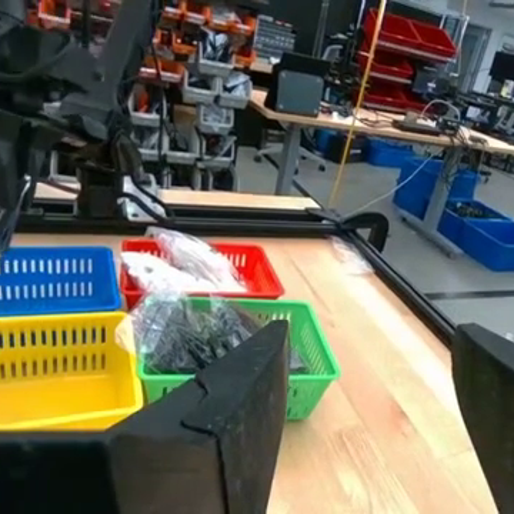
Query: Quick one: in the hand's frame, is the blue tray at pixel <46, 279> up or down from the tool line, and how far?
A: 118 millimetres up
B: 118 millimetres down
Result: B
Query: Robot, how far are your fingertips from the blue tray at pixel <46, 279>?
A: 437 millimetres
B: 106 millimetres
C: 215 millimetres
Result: A
